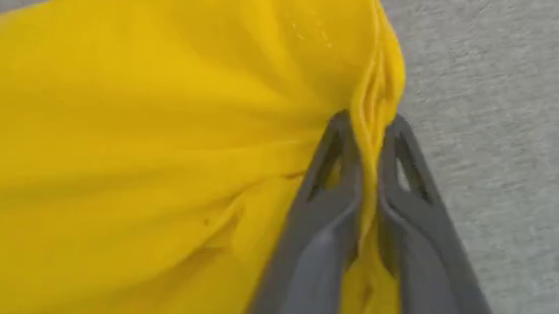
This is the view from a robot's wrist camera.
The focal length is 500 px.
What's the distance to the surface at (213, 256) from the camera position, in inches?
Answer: 4.9 in
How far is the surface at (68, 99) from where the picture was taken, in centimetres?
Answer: 12.7 cm
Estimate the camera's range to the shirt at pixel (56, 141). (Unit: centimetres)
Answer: 13.0 cm
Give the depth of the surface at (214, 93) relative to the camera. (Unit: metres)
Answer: 0.121 m
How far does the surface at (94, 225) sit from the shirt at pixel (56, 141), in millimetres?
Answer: 22 mm
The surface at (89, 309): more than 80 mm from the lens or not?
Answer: yes
